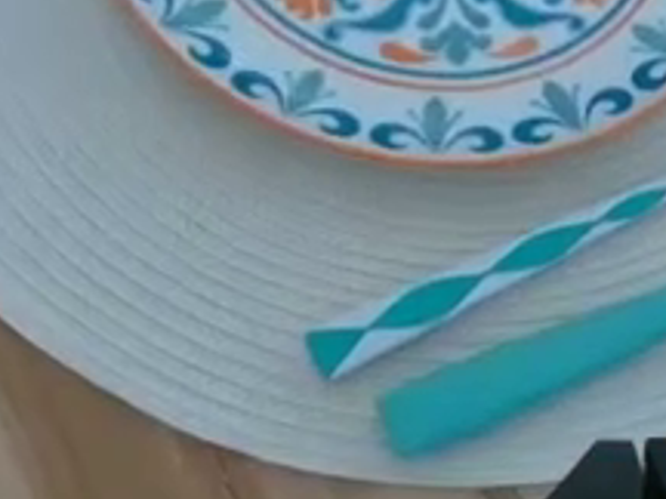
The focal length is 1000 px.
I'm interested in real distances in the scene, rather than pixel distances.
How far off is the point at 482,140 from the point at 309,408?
85 mm

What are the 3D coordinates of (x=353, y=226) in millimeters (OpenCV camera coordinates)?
(7, -6, 277)

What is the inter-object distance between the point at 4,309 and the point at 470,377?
4.77 inches

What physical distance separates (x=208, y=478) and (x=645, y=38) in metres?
0.172

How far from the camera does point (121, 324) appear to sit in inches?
10.77

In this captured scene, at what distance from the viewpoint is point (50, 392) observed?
0.892 feet

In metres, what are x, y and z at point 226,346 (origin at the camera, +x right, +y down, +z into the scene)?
(-0.026, 0.026, 0.270)

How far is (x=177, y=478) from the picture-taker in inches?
10.41

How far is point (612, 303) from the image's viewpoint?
264mm

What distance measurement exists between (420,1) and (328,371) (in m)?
0.110

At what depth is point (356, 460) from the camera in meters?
0.260

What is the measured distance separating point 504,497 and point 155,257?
4.42 inches

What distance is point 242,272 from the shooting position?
0.904 ft

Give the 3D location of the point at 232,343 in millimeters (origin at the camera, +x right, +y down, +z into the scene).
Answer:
(-25, 25, 271)

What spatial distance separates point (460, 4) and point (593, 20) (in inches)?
1.53

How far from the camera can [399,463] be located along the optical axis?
0.260 meters

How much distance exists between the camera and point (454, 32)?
287 mm

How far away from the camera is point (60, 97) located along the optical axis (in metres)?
0.291
